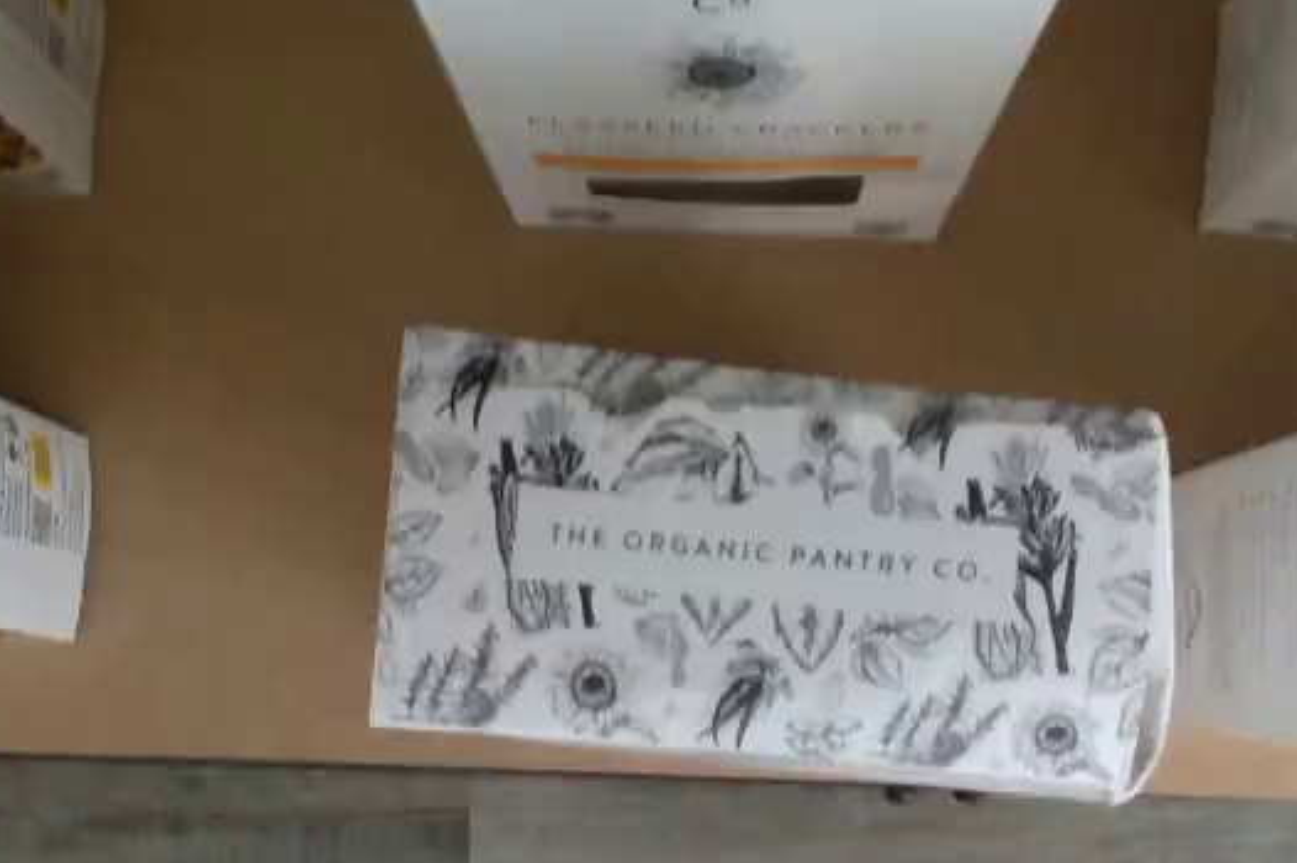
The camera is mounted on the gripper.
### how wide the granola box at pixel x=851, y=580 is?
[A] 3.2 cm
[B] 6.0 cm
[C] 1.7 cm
[B]

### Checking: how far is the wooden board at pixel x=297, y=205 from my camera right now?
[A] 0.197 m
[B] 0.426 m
[B]

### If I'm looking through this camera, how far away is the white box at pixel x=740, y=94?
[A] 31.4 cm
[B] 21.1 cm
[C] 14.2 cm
[A]

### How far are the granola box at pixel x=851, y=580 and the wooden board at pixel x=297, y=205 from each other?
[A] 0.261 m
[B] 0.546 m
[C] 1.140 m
[A]

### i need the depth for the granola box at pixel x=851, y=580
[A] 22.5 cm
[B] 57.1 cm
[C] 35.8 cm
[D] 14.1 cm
[A]

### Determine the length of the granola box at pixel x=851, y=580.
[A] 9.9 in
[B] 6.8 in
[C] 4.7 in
[C]

